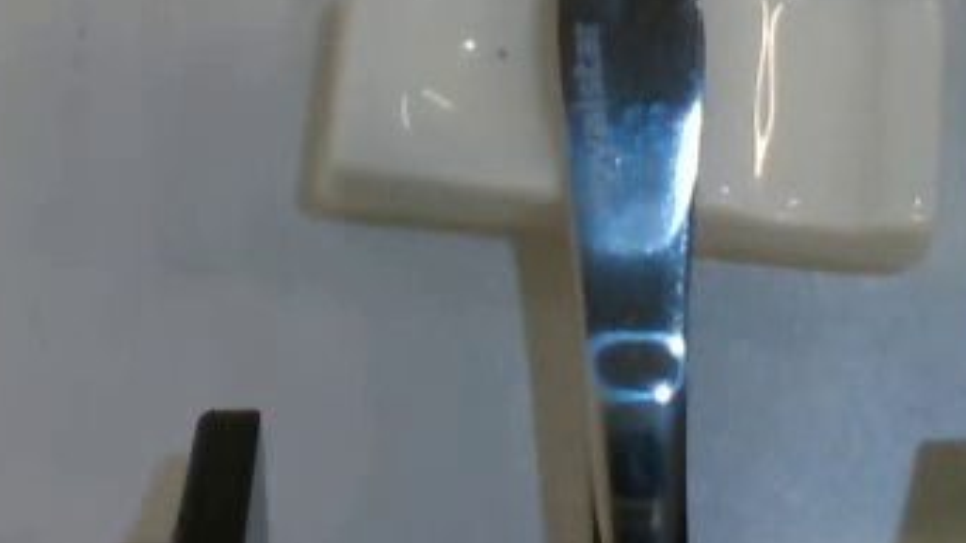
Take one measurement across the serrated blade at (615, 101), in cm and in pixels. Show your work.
Actual span: about 1.6 cm
Opposite edges: (566, 102), (699, 100)
Apparent span = sqrt((699 - 566)^2 + (102 - 100)^2) = 133 px
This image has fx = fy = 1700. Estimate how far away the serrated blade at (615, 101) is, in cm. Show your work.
Depth = focal length * actual span / apparent span = 1700 * 1.6 / 133 = 20.5 cm
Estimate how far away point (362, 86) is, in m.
0.212
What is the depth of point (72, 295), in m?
0.221
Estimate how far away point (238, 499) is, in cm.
15.1
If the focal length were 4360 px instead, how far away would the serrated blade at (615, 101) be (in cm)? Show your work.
Depth = focal length * actual span / apparent span = 4360 * 1.6 / 133 = 52.5 cm
